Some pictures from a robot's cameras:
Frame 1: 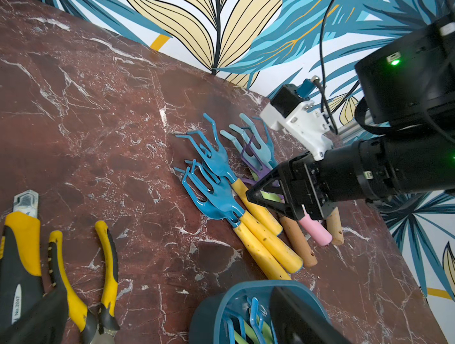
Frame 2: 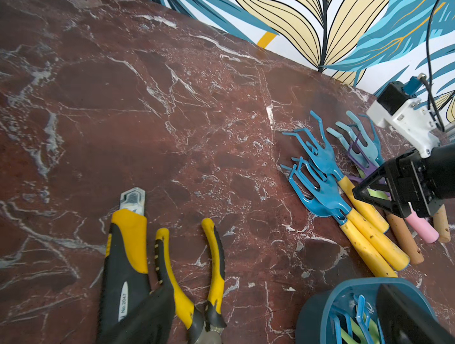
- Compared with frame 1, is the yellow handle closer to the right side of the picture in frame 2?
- yes
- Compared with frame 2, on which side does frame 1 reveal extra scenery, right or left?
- right
